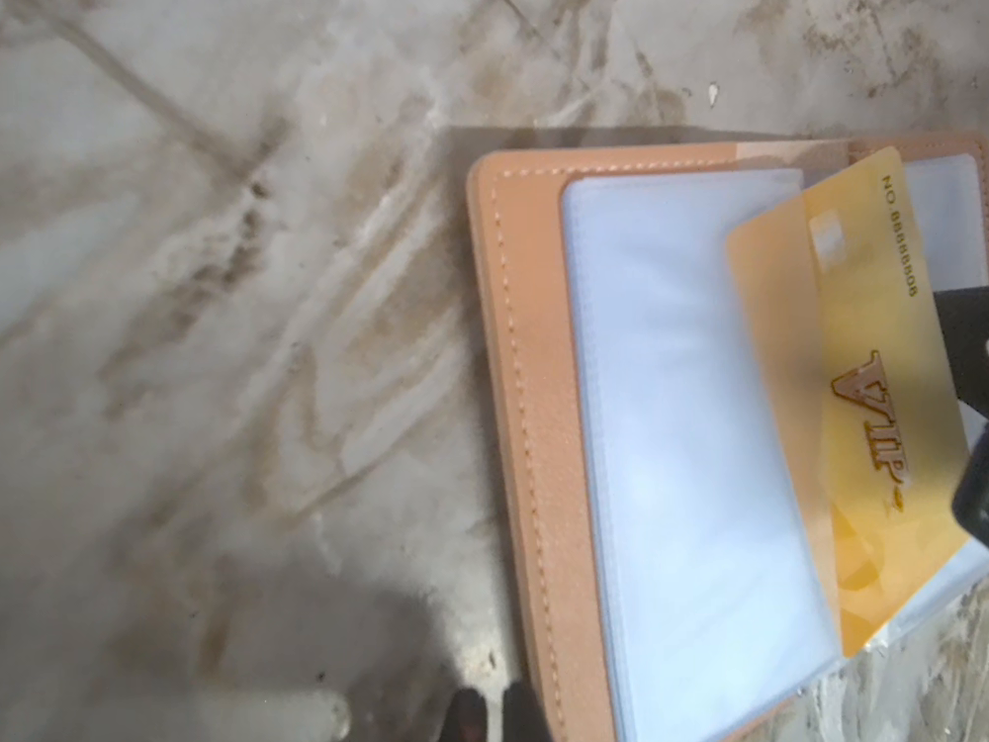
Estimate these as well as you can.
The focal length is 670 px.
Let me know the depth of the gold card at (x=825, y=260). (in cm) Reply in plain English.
The z-distance from the camera to the gold card at (x=825, y=260) is 13.0 cm.

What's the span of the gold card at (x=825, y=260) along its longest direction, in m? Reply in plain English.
Tip to tip, the gold card at (x=825, y=260) measures about 0.079 m.

